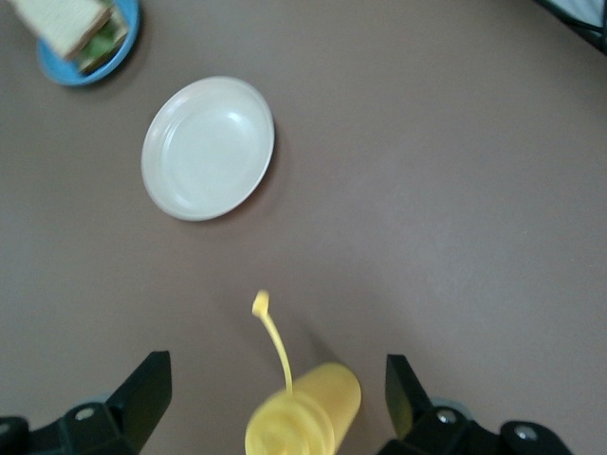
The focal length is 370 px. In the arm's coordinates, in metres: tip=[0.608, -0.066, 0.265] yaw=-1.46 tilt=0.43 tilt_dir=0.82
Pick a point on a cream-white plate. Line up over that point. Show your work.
Cream-white plate: at (210, 137)
Going straight down, the gripper lands at: (361, 326)
Gap right in the picture ≈ -0.197 m
Gap up in the picture ≈ 0.253 m
Picture right, in the arm's axes = (cos(yaw), sin(yaw)) = (cos(-1.46), sin(-1.46)) = (0.111, -0.994)
Picture up, in the arm's axes = (-sin(yaw), cos(yaw)) = (0.994, 0.111)
Move = gap right · picture right + gap up · picture up = -0.197 · (0.111, -0.994) + 0.253 · (0.994, 0.111) = (0.230, 0.224) m
Goal = tip + move = (0.608, -0.066) + (0.230, 0.224) = (0.838, 0.158) m
Distance to move = √(0.230² + 0.224²) = 0.321 m
Already lined up (within 0.02 m)? 0.321 ≥ 0.02, so no
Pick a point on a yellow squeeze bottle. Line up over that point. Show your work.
Yellow squeeze bottle: at (306, 417)
Going straight down, the gripper lands at: (361, 326)
Gap right in the picture ≈ -0.018 m
Gap up in the picture ≈ -0.051 m
Picture right, in the arm's axes = (cos(yaw), sin(yaw)) = (cos(-1.46), sin(-1.46)) = (0.111, -0.994)
Picture up, in the arm's axes = (-sin(yaw), cos(yaw)) = (0.994, 0.111)
Move = gap right · picture right + gap up · picture up = -0.018 · (0.111, -0.994) + (-0.051) · (0.994, 0.111) = (-0.053, 0.012) m
Goal = tip + move = (0.608, -0.066) + (-0.053, 0.012) = (0.555, -0.054) m
Distance to move = √((-0.053)² + 0.012²) = 0.054 m
Already lined up (within 0.02 m)? 0.054 ≥ 0.02, so no
